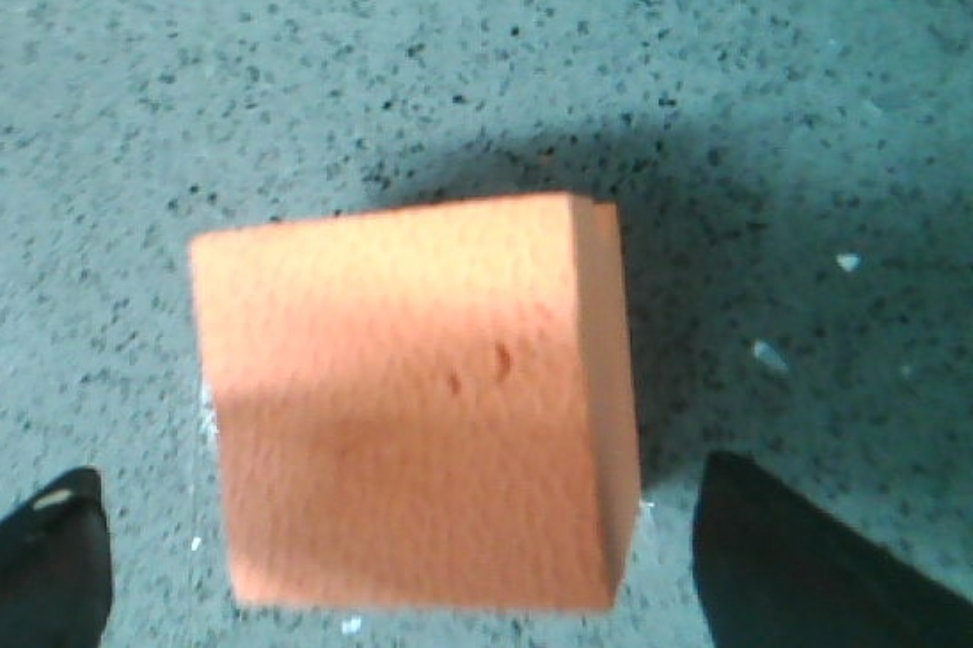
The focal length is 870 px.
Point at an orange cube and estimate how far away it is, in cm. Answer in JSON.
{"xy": [418, 366], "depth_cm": 12.5}
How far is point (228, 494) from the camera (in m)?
0.138
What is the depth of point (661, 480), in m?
0.176
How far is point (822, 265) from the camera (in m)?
0.164
